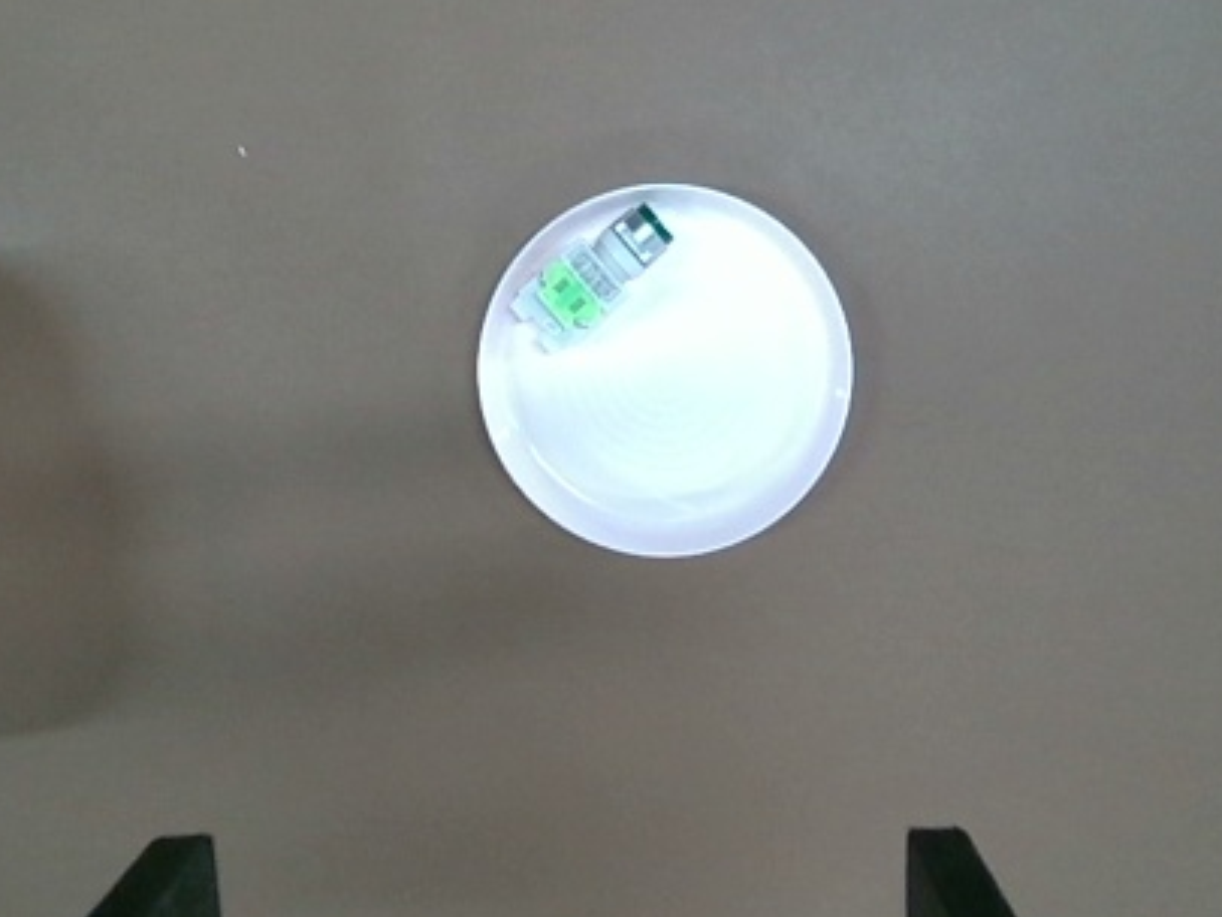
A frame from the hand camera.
Operator: How wide should I open the fingers to get around the plate at pixel x=683, y=426?
Robot: The plate at pixel x=683, y=426 measures 0.185 m across.
Operator: Report the depth value at the plate at pixel x=683, y=426.
Robot: In camera coordinates, the plate at pixel x=683, y=426 has a depth of 0.594 m.
